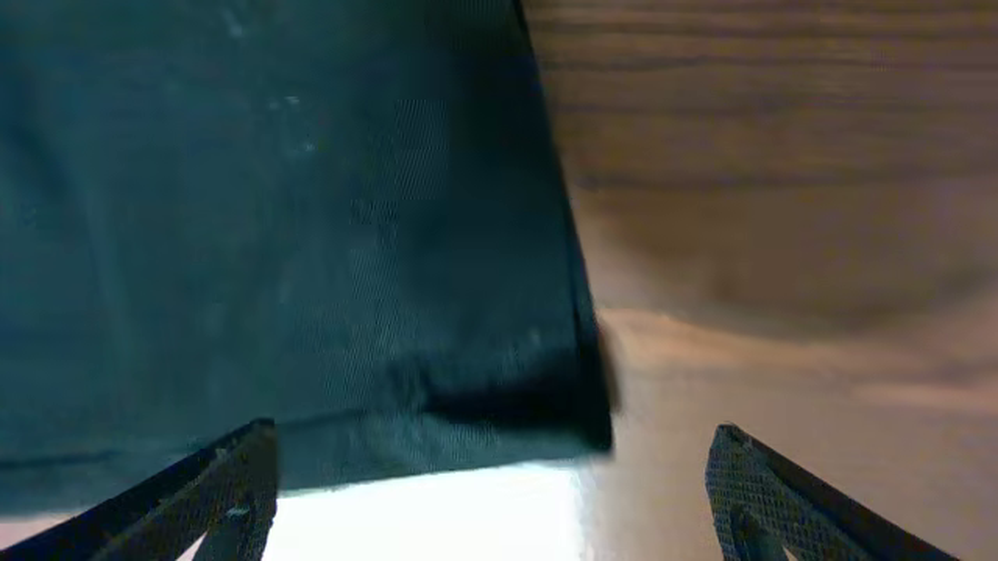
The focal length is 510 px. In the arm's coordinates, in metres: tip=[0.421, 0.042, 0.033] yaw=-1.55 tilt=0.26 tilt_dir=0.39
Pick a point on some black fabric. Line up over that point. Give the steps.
Black fabric: at (289, 246)
Where the gripper would land: (509, 378)
Offset right in the picture ≈ -0.060 m
Offset up in the picture ≈ 0.034 m
Picture right, in the arm's axes = (cos(yaw), sin(yaw)) = (cos(-1.55), sin(-1.55)) = (0.021, -1.000)
Picture up, in the arm's axes = (-sin(yaw), cos(yaw)) = (1.000, 0.021)
Move = offset right × picture right + offset up × picture up = -0.060 × (0.021, -1.000) + 0.034 × (1.000, 0.021) = (0.033, 0.061) m
Goal = tip + move = (0.421, 0.042) + (0.033, 0.061) = (0.454, 0.103) m
Distance to move = √(0.033² + 0.061²) = 0.069 m
Already lined up (within 0.02 m)? 0.069 ≥ 0.02, so no
